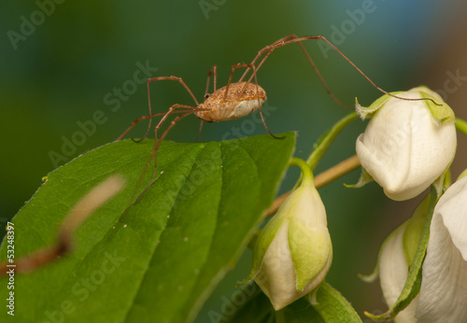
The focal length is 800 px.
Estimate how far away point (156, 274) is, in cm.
6.3
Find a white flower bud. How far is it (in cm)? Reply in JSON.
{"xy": [293, 247], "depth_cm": 7.0}
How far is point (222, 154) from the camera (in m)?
0.074
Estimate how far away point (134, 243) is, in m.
0.067
